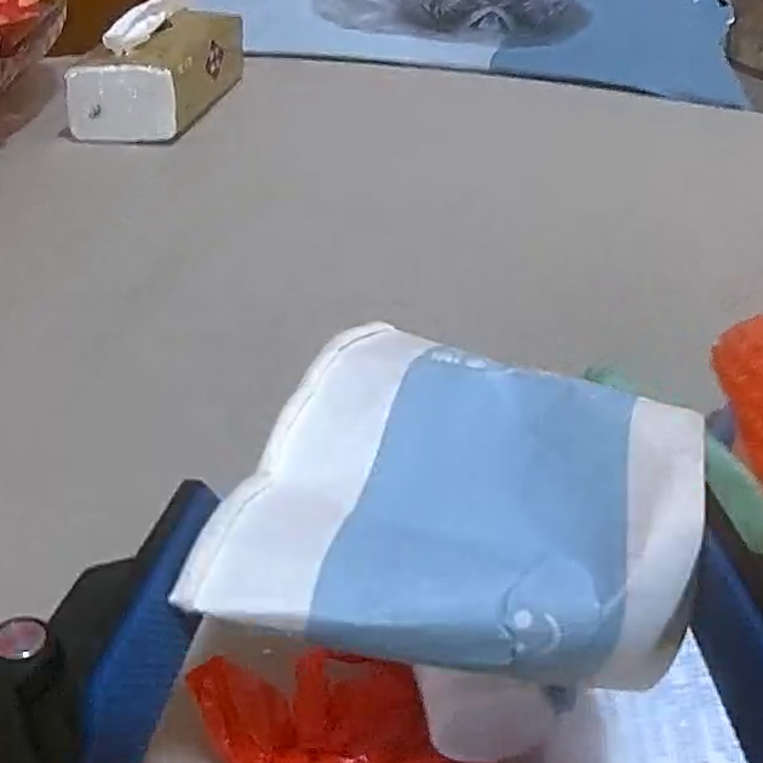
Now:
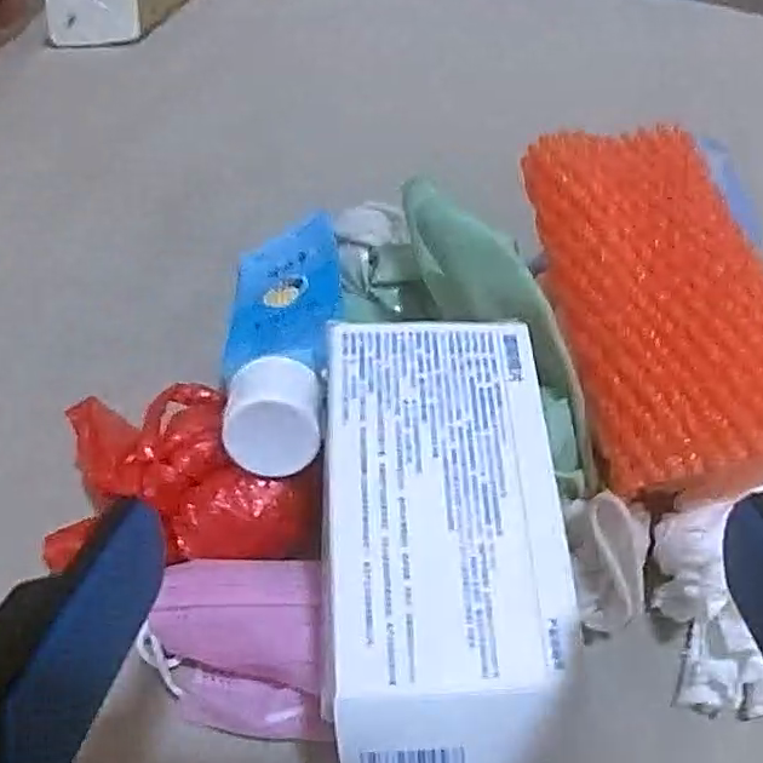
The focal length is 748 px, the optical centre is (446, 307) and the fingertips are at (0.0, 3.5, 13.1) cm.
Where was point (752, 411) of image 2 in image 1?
out of view
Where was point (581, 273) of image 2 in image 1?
out of view
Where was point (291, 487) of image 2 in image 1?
out of view
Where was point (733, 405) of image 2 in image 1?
out of view
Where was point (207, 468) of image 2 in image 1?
[395, 756]
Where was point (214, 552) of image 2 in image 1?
out of view
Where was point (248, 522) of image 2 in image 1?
out of view
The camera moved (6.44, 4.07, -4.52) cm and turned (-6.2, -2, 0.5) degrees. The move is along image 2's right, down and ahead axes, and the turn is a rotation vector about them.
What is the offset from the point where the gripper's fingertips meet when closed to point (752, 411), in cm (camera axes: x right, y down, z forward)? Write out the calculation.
Match in image 1: out of view, so can't triangulate
Depth by eye: about 19.3 cm
Right of the camera: about 8.5 cm
Down from the camera: about 2.9 cm
From the fingertips = (right, down, depth) - fingertips = (8.5, 2.9, 19.3) - (0.0, 3.5, 13.1) = (8.5, -0.6, 6.2) cm
Between the fingers? no
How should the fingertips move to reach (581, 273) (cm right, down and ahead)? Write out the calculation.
Match in image 1: out of view, so can't triangulate
Depth by eye: about 23.0 cm
Right of the camera = (x - centre x) * depth / focal length = (581 - 446) * 23.0 / 748 = 4.2 cm
Down from the camera = (y - centre y) * depth / focal length = (273 - 307) * 23.0 / 748 = -1.0 cm
From the fingertips = (right, down, depth) - fingertips = (4.2, -1.0, 23.0) - (0.0, 3.5, 13.1) = (4.2, -4.5, 9.9) cm
Between the fingers? no
